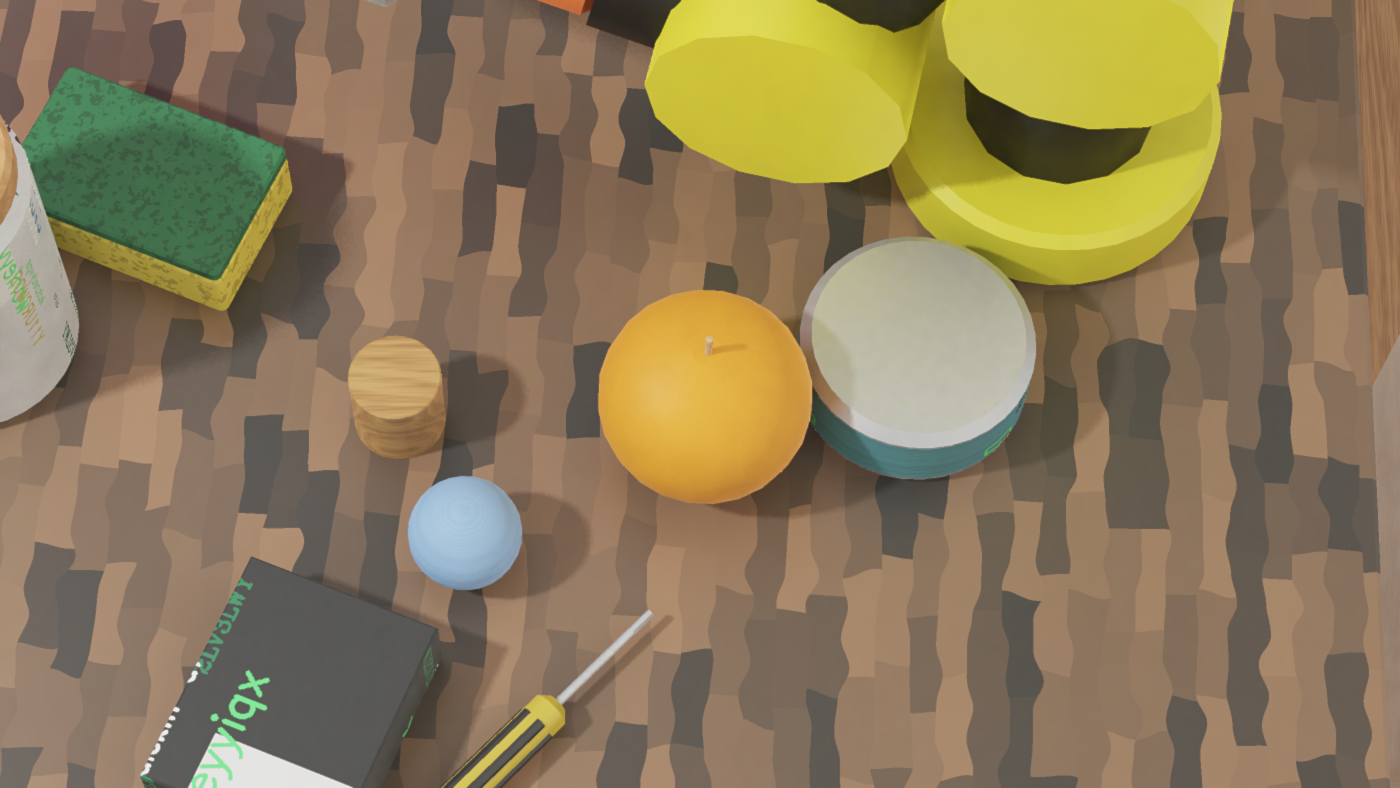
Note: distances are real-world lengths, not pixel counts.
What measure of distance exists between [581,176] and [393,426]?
138mm

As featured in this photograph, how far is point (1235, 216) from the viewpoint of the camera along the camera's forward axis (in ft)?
3.759

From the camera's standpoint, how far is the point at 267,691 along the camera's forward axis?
1021mm

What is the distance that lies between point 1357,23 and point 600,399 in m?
1.039

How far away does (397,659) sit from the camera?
102.7 centimetres

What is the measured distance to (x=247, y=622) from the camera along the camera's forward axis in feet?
3.384

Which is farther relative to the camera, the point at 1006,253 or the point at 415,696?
the point at 1006,253

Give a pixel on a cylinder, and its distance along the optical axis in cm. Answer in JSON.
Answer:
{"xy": [397, 397], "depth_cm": 106.3}

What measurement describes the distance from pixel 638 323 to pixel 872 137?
104 millimetres

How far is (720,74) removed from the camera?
104.2cm

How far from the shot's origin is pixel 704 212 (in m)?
1.139

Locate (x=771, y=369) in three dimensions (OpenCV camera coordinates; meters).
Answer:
(0.025, -0.008, 1.040)

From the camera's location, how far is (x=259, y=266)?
1123 millimetres

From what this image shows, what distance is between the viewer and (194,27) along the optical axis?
116.8 centimetres

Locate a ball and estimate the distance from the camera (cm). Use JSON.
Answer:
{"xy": [464, 533], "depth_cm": 103.8}

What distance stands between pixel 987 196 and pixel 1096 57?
0.370 ft

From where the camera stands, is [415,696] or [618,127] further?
[618,127]

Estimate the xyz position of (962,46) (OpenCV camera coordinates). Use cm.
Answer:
(8.8, -11.7, 101.5)

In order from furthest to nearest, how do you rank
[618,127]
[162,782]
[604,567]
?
[618,127]
[604,567]
[162,782]
